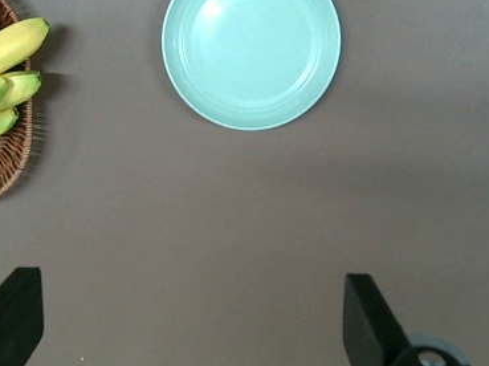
Distance from the fingertips to the plate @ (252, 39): 45.0 cm.
